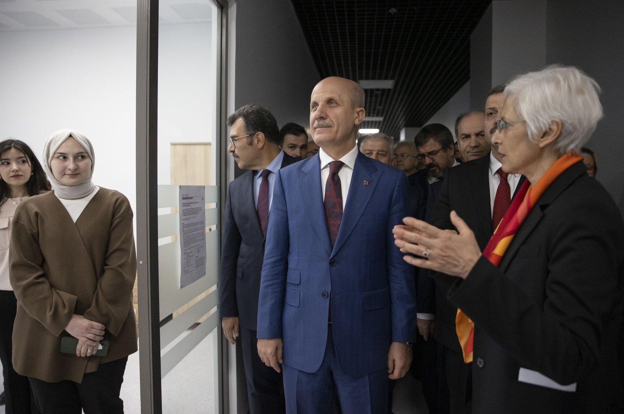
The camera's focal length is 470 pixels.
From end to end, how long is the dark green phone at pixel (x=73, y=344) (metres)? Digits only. 0.16
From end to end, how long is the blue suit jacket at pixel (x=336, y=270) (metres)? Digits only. 0.71
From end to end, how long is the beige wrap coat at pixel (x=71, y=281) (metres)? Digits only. 0.67
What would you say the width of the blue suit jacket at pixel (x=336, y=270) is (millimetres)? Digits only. 484
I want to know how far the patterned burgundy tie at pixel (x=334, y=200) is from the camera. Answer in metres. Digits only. 1.58
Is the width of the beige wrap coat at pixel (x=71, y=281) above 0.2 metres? yes
